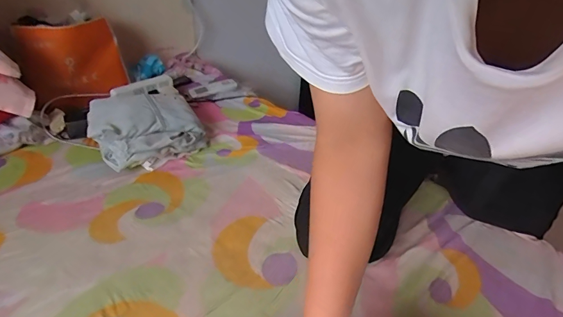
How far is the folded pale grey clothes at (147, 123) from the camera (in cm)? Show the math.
Opposite edges: (87, 137), (184, 98)
Real span ≈ 28.3 cm
Span in the image = √((184 − 87)² + (137 − 98)²) = 105 px
Focal length ≈ 360 px
Distance = focal length × real span ÷ span in the image = 360 × 28.3 ÷ 105 = 97.0 cm
